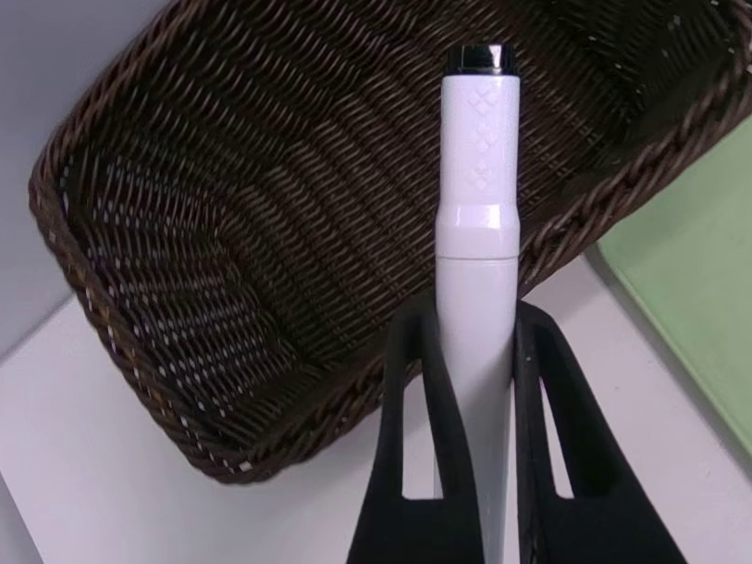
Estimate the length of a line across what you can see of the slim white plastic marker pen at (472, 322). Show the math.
True size: about 1.5 cm
Edges: (439, 322), (513, 322)
Size in the image = 513 - 439 = 74 px
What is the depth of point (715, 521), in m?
0.291
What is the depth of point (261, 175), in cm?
36.1
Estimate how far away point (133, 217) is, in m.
0.317
